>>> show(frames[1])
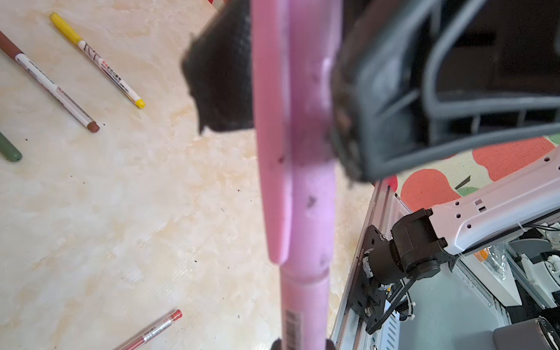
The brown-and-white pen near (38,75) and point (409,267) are 51.7 centimeters apart.
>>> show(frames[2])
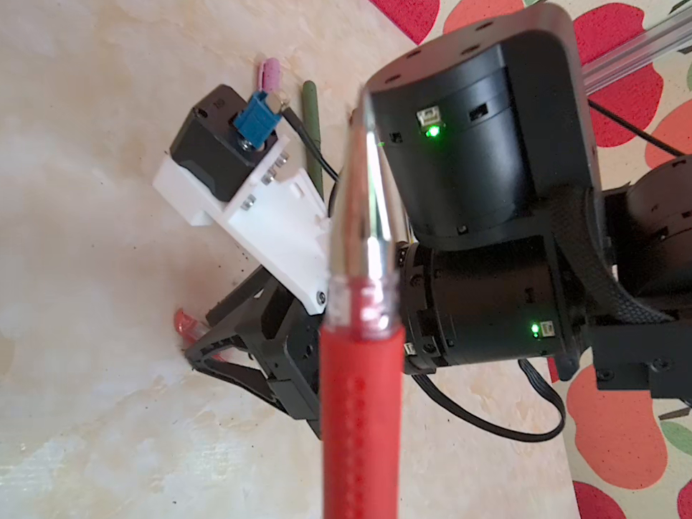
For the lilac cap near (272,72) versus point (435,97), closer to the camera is point (435,97).
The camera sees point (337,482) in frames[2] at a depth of 6.1 centimeters.
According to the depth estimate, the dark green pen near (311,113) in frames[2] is 44.5 centimeters from the camera.
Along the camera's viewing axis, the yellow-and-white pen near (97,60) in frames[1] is 38.3 centimeters out.
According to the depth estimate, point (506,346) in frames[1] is 58.6 centimeters from the camera.
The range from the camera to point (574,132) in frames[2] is 15.3 centimeters.
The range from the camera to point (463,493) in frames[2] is 46.7 centimeters.
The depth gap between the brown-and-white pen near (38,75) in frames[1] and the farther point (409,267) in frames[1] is 7.2 centimeters.
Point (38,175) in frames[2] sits 25.9 centimeters from the camera.
